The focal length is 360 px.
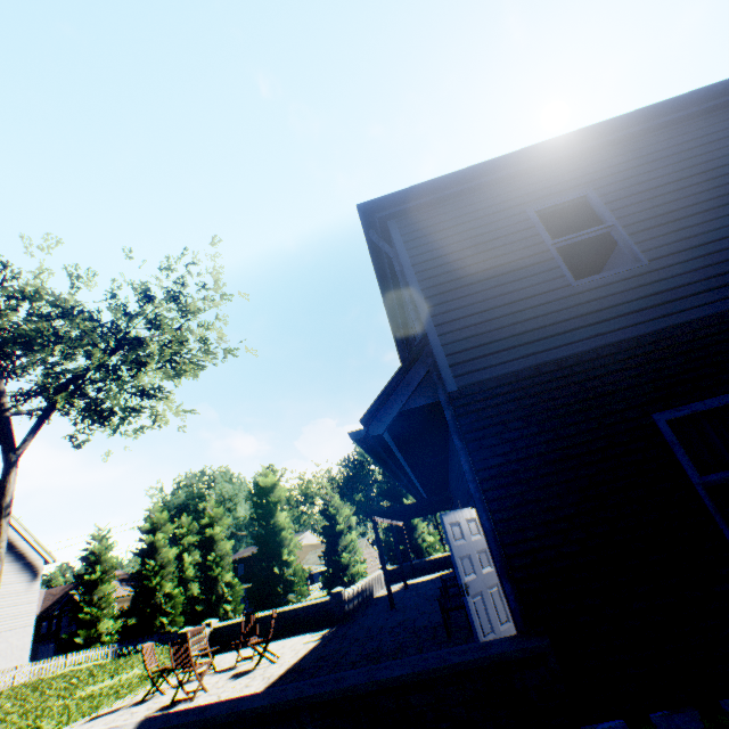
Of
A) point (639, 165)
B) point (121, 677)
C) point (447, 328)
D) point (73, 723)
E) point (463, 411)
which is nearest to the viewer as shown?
point (463, 411)

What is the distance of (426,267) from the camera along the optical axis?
5711mm

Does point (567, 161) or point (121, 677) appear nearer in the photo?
point (567, 161)

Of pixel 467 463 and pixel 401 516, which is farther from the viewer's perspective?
pixel 401 516

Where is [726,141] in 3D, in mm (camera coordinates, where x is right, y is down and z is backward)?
(5488, -3379, -5531)

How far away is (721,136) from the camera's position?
559cm

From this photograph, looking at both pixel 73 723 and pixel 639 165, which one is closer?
pixel 639 165

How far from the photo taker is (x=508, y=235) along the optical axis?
18.5 feet

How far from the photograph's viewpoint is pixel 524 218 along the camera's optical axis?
5715 millimetres

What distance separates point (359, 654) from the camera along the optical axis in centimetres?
797

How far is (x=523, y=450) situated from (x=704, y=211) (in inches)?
172

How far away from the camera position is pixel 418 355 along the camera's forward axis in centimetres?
513

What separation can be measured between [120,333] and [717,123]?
73.5 feet

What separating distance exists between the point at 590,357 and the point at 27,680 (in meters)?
30.3

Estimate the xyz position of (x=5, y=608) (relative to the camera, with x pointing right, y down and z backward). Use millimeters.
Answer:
(-20443, 13899, -20734)

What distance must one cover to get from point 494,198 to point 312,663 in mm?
10274

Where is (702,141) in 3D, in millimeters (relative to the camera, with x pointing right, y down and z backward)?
(5205, -3432, -5617)

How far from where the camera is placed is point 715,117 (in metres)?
5.75

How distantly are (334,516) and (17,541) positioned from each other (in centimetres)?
2020

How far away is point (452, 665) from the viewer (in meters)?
3.59

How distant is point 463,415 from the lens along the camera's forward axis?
4.66 meters

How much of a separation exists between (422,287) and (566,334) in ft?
6.87

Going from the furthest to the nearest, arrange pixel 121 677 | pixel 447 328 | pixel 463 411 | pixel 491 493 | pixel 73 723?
pixel 121 677 → pixel 73 723 → pixel 447 328 → pixel 463 411 → pixel 491 493
